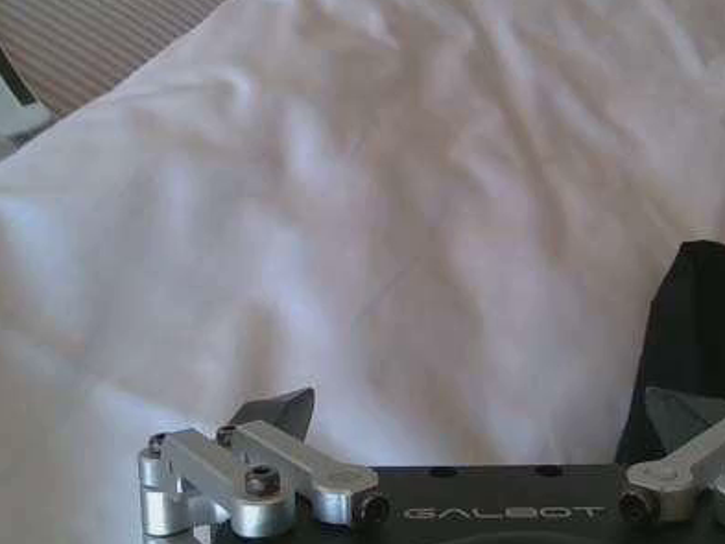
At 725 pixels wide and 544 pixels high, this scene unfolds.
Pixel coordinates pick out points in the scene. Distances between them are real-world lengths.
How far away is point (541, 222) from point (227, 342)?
0.148m

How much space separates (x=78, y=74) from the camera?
552 millimetres

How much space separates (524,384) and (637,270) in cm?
9.8

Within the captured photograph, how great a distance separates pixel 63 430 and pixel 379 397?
96 mm

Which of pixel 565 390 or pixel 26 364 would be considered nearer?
pixel 26 364

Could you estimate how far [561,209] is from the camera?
0.329 meters

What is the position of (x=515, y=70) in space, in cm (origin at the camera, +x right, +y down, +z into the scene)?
(8.8, -11.5, 40.5)

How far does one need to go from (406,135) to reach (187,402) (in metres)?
0.158

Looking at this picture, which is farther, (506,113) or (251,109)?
(506,113)

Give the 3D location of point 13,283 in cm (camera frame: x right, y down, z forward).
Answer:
(-11.3, 0.3, 25.0)

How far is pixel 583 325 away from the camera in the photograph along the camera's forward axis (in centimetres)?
28.6

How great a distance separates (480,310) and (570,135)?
151 mm

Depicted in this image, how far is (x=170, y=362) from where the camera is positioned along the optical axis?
0.245 m

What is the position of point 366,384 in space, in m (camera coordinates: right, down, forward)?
(0.002, 0.038, 0.252)

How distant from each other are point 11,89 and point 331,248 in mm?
359

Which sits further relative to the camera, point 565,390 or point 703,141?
point 703,141

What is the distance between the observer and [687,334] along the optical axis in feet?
0.975

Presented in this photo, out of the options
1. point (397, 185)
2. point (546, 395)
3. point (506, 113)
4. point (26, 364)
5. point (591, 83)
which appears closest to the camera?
point (26, 364)

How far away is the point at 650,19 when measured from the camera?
0.481m

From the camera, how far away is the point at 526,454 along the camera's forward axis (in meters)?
0.253

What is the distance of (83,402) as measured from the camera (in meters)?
0.232

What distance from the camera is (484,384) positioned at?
0.262 meters

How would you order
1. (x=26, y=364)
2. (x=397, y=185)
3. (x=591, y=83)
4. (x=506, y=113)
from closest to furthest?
(x=26, y=364)
(x=397, y=185)
(x=506, y=113)
(x=591, y=83)
